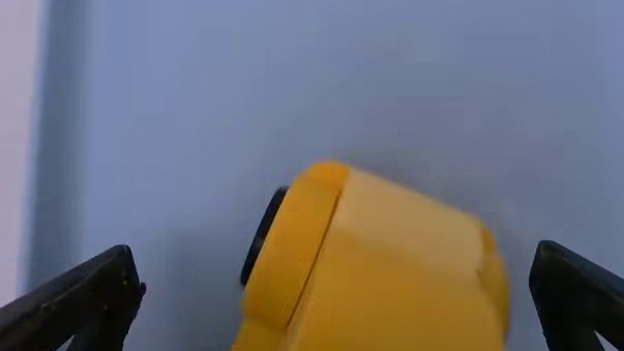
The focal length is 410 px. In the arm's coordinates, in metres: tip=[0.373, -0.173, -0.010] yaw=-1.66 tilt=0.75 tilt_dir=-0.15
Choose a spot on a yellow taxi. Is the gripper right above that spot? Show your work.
Yellow taxi: at (394, 280)
Where the gripper would land: (335, 266)
Error right in the picture ≈ 0.011 m
Error up in the picture ≈ -0.001 m
Picture right, in the arm's axes = (cos(yaw), sin(yaw)) = (cos(-1.66), sin(-1.66)) = (-0.089, -0.996)
Picture up, in the arm's axes = (-sin(yaw), cos(yaw)) = (0.996, -0.089)
Move = error right × picture right + error up × picture up = 0.011 × (-0.089, -0.996) + (-0.001) × (0.996, -0.089) = (-0.002, -0.011) m
New position = tip + move = (0.373, -0.173) + (-0.002, -0.011) = (0.371, -0.184) m
Length of the move = √((-0.002)² + (-0.011)²) = 0.011 m
Lined up (within 0.02 m)? 0.011 < 0.02, so yes
